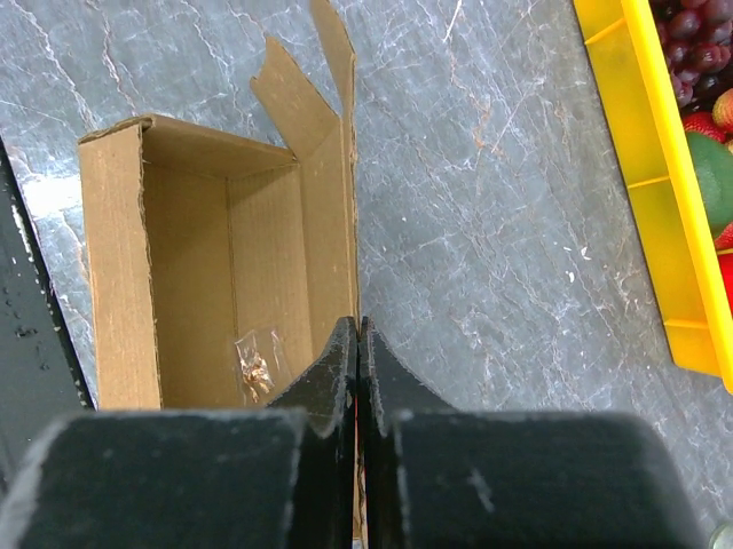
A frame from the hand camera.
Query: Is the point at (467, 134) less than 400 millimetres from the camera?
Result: yes
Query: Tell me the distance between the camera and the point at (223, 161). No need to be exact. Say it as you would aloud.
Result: two hundred thirty-nine millimetres
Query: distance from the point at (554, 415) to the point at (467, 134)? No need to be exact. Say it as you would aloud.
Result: three hundred thirty millimetres
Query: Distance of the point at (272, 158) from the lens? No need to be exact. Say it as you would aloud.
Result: two hundred forty millimetres
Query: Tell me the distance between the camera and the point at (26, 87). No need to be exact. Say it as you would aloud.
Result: two hundred forty-four millimetres
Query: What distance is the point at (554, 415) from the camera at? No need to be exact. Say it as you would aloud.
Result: thirty-four millimetres
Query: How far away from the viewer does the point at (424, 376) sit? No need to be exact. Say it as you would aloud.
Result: three hundred twenty millimetres
